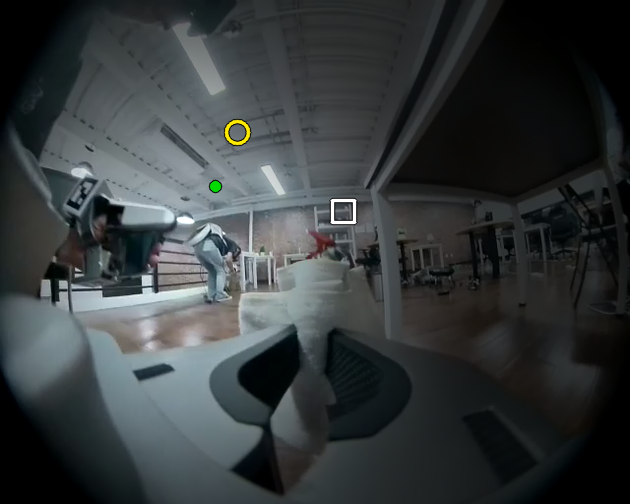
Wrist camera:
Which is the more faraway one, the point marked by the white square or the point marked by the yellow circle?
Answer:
the point marked by the white square
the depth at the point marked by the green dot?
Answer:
381 centimeters
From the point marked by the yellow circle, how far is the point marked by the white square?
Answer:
306 centimeters
